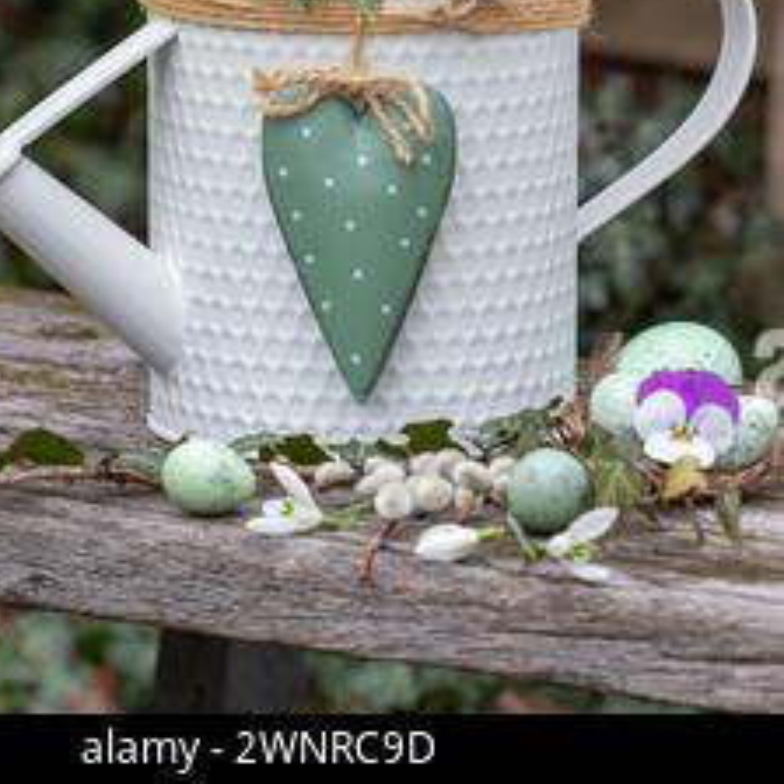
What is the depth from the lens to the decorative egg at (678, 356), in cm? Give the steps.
Edges: (616, 361), (743, 367)
Physical size across the line of sight ≈ 4.5 cm
Size in the image = √((743 - 616)² + (367 - 361)²) = 127 px
Focal length ≈ 5380 px
Depth = focal length × physical size / size in the image = 5380 × 4.5 / 127 = 190.6 cm
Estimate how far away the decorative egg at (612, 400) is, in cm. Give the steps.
Edges: (614, 372), (614, 437)
Physical size across the line of sight ≈ 2.3 cm
Size in the image = 437 - 372 = 65 px
Depth = focal length × physical size / size in the image = 5380 × 2.3 / 65 = 190.4 cm
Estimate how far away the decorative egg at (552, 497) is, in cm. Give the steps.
Edges: (547, 447), (547, 536)
Physical size across the line of sight ≈ 3.0 cm
Size in the image = 536 - 447 = 89 px
Depth = focal length × physical size / size in the image = 5380 × 3.0 / 89 = 181.3 cm
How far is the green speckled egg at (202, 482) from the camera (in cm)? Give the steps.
Edges: (160, 477), (256, 477)
Physical size across the line of sight ≈ 3.3 cm
Size in the image = 256 - 160 = 96 px
Depth = focal length × physical size / size in the image = 5380 × 3.3 / 96 = 184.9 cm
